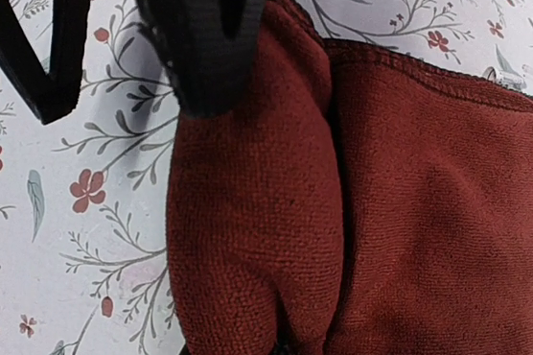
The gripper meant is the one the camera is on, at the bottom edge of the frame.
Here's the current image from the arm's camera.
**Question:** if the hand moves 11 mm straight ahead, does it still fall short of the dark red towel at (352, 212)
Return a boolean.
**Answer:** True

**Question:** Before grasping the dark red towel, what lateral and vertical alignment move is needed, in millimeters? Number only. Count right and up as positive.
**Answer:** (37, 36)

